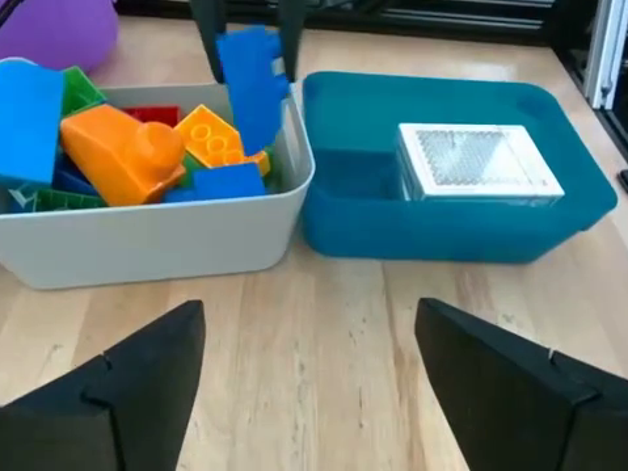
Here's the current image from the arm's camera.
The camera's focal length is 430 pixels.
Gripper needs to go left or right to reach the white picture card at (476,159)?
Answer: right
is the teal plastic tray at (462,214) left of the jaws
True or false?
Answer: false
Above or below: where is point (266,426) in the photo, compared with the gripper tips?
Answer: below
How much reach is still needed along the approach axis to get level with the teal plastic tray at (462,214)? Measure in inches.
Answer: 5.5 in
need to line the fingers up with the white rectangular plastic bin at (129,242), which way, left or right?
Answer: left
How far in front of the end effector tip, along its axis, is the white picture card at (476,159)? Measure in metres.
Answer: 0.178 m
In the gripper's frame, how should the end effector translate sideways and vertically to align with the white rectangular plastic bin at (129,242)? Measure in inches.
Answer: left 3.4 in / down 1.0 in
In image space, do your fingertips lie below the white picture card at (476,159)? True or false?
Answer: true
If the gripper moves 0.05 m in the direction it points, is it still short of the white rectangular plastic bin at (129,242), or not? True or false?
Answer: true
